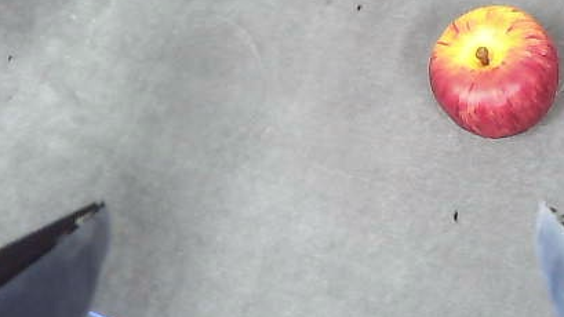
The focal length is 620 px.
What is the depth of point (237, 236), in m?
0.405
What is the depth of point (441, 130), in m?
0.394
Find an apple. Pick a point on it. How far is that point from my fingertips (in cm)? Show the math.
Where the fingertips would meet: at (337, 220), depth ≈ 13.4 cm
Apple: at (494, 68), depth ≈ 33.3 cm
Ahead = object depth − fingertip depth = 33.3 − 13.4 = 19.9 cm
Right of the fingertips ≈ 8.4 cm
Down from the fingertips ≈ -4.3 cm
Total distance = √(ahead² + right² + down²) = √(19.9² + 8.4² + (-4.3)²) = 22.0 cm
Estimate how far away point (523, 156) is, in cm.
37.3
